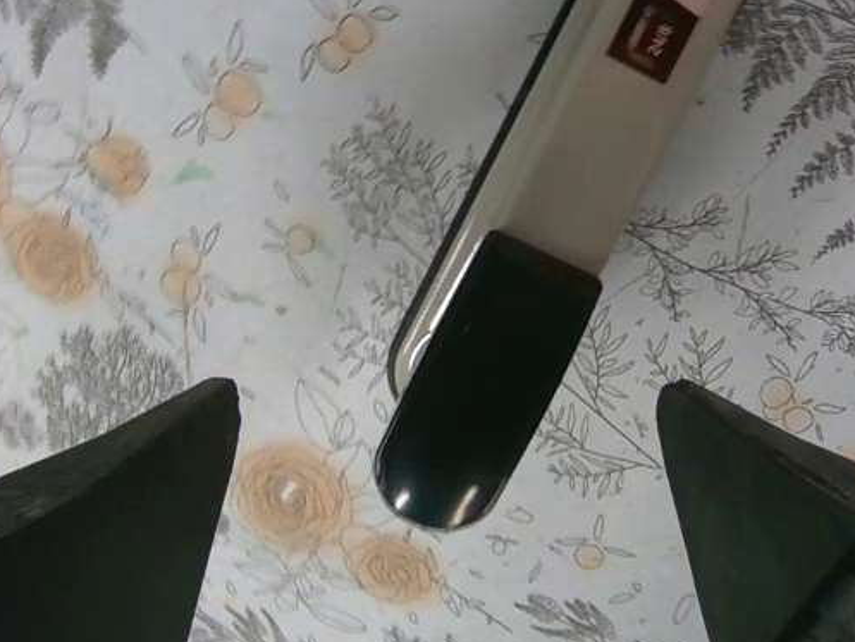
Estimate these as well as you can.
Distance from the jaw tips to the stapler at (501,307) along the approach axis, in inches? 0.4 inches
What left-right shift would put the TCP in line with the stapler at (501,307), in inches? right: 0.4 inches
